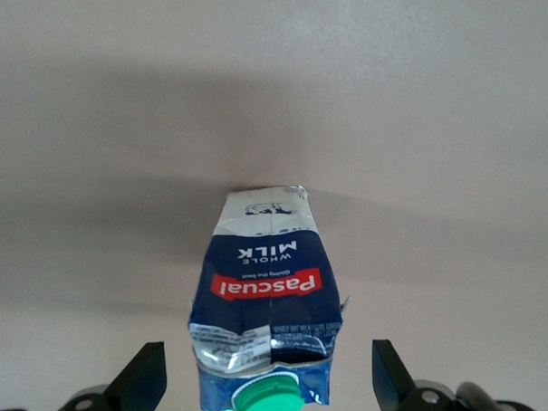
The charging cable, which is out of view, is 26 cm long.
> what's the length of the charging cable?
The charging cable is 26 cm long.
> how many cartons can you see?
Just one.
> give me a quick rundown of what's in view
A blue and white Pascual whole milk carton with a green cap sits on a plain pale surface, with its label upside down in the view. Two dark gripper fingers show at the bottom edge, one on each side. A soft shadow falls across the surface behind the carton.
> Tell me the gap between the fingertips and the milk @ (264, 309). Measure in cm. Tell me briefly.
Straight-line range from the fingertips to the milk @ (264, 309): 2.0 centimetres.
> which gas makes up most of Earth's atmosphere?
Nitrogen.
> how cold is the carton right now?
Can't tell from a photo.
